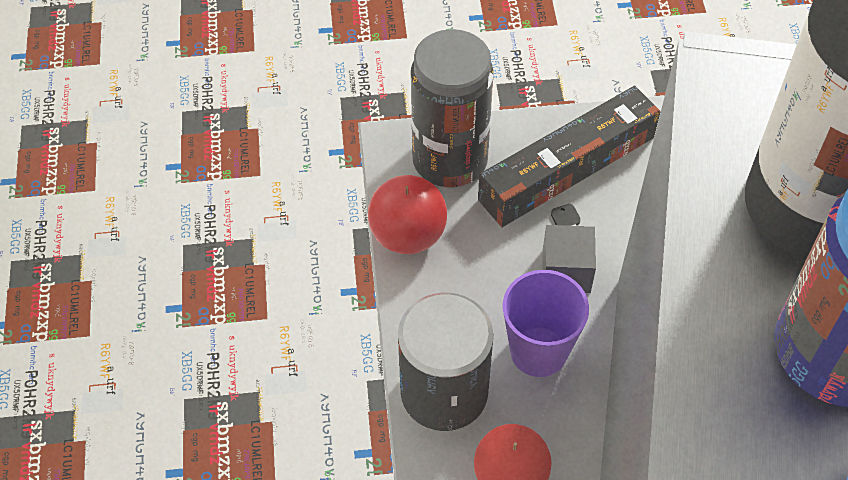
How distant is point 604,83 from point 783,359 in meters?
1.677

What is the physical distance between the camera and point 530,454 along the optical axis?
38.46 inches

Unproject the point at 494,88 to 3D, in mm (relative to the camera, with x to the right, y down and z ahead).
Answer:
(131, -281, 2335)

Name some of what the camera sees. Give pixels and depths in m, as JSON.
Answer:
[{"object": "can", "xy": [445, 360], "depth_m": 0.959}, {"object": "block", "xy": [571, 253], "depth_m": 1.089}]

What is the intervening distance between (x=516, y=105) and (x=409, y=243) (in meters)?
1.254

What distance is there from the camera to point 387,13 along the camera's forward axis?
243.6 cm

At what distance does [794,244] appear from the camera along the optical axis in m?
0.750

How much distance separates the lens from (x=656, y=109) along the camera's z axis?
117.2cm

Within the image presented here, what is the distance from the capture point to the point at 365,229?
2170mm

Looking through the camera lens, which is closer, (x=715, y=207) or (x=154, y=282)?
(x=715, y=207)

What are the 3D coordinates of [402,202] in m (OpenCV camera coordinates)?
(-0.019, -0.033, 1.092)

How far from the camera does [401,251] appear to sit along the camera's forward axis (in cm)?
111.1

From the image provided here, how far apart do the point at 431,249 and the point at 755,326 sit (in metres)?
0.452

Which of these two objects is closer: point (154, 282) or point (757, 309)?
point (757, 309)

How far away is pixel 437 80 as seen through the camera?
3.466 feet

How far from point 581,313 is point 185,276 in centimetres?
121.2

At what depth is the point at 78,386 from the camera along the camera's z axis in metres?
2.012

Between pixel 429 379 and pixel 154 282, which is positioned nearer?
pixel 429 379
